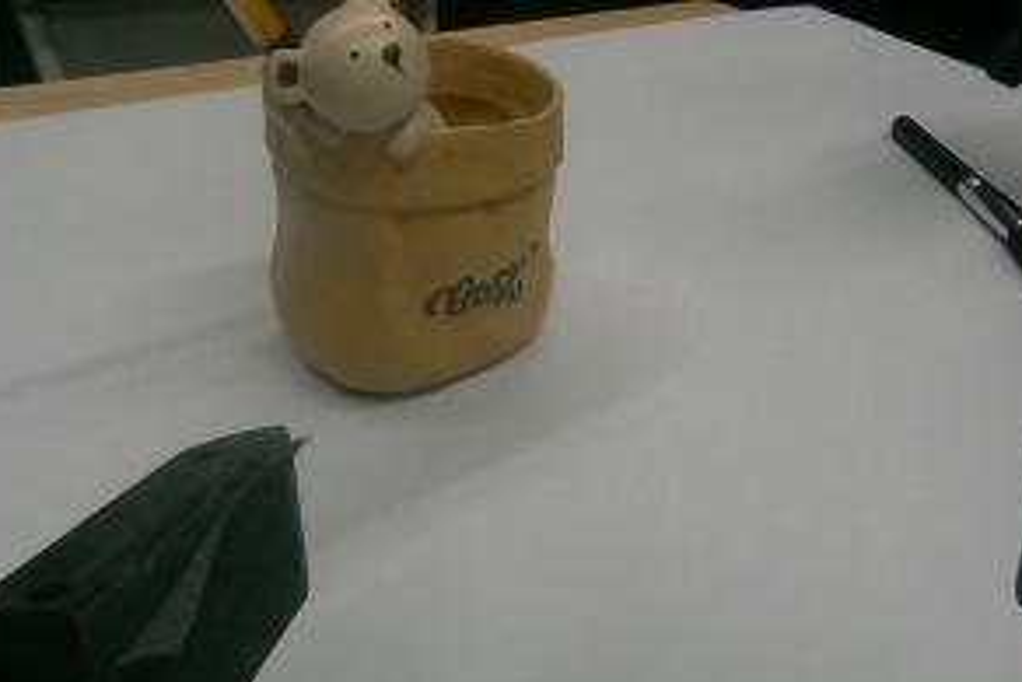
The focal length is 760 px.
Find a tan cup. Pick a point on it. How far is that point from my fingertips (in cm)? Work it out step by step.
Where the fingertips would meet: pixel (655, 464), depth ≈ 11.2 cm
Tan cup: pixel (411, 264), depth ≈ 19.1 cm
Forward = object depth − fingertip depth = 19.1 − 11.2 = 7.9 cm
Right of the fingertips ≈ -5.4 cm
Down from the fingertips ≈ -4.6 cm
Straight-line distance = √(forward² + right² + down²) = √(7.9² + (-5.4)² + (-4.6)²) = 10.6 cm
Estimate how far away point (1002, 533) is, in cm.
20.9
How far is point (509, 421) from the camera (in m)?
0.22
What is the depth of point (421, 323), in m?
0.20
